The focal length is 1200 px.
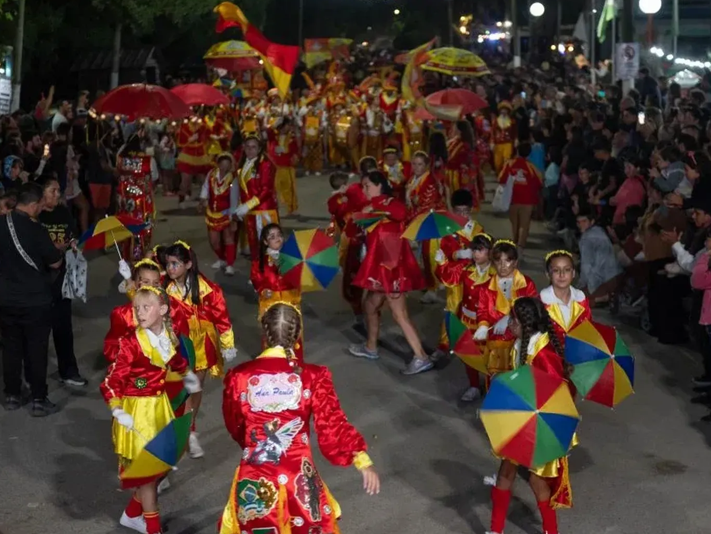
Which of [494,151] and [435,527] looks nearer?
[435,527]

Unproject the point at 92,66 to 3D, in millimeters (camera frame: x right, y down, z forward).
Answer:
(-7748, -5913, 35391)

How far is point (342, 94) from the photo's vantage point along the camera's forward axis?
89.2ft

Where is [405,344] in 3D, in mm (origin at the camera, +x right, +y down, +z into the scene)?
(486, 756, 11772)

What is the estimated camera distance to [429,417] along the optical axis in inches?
373

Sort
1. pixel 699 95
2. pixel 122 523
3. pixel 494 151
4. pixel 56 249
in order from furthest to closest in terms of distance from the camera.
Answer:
1. pixel 494 151
2. pixel 699 95
3. pixel 56 249
4. pixel 122 523

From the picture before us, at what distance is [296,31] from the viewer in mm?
57676

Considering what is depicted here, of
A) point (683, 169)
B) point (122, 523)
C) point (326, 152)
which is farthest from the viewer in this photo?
point (326, 152)

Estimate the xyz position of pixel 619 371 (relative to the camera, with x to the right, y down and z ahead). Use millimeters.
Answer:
(1542, 610, 6998)

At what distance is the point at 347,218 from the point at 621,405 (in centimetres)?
337

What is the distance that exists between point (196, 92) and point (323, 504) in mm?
14138

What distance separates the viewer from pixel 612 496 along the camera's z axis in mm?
7723

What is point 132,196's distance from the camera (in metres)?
14.8

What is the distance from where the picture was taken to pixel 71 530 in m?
7.31

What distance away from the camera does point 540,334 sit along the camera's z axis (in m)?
6.67

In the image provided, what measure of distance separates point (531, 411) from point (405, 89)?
43.9ft

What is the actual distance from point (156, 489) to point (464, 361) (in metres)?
2.60

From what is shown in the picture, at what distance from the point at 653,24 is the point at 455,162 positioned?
46.0ft

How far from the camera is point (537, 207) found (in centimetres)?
1906

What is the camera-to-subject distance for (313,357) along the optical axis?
37.5 ft

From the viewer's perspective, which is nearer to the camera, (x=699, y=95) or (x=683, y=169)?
(x=683, y=169)

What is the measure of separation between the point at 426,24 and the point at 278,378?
64.3 meters
